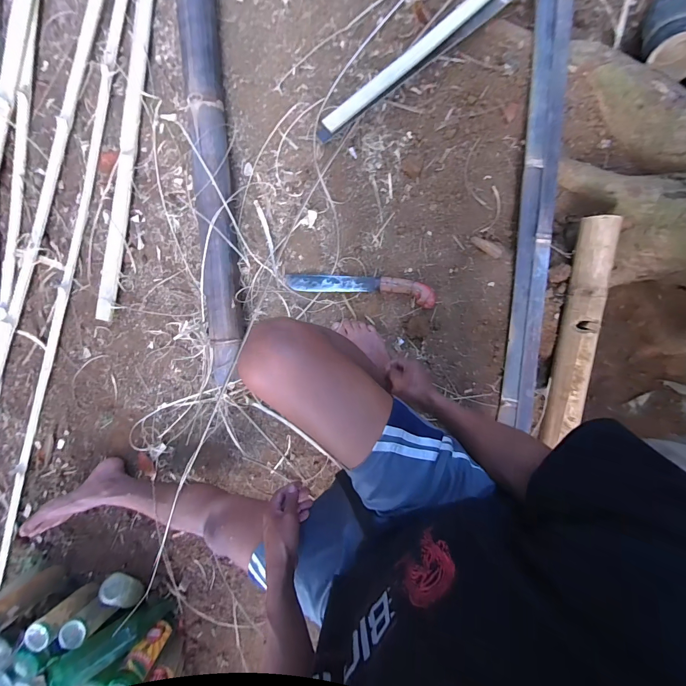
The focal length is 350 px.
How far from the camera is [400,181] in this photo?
80.8cm

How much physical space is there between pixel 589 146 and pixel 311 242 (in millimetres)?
655

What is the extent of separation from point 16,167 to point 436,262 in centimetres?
106.8

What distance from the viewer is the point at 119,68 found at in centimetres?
80.8

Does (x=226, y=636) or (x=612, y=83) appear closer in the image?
(x=612, y=83)

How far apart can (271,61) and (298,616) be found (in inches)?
42.34

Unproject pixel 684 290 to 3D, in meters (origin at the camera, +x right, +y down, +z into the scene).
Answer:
(0.771, -0.118, 0.801)

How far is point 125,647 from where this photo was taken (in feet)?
2.73

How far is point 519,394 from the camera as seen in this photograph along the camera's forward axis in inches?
31.22

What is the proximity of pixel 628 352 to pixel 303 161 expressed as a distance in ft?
3.13

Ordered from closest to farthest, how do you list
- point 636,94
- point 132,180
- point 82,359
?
point 636,94, point 132,180, point 82,359

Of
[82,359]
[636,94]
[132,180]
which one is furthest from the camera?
[82,359]

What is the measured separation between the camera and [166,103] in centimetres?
81.0

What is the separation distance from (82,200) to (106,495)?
735 millimetres

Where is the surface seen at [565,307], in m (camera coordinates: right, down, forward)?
(0.488, -0.077, 0.774)

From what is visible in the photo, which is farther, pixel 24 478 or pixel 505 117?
pixel 24 478

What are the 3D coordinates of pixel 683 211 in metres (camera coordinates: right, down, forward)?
(0.648, -0.251, 0.677)

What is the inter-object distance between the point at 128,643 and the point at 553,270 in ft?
4.38

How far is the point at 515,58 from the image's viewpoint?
30.41 inches

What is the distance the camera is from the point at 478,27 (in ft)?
2.47

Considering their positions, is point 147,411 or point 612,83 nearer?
point 612,83

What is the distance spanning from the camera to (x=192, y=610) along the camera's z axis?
0.93 metres

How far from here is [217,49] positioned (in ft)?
2.54
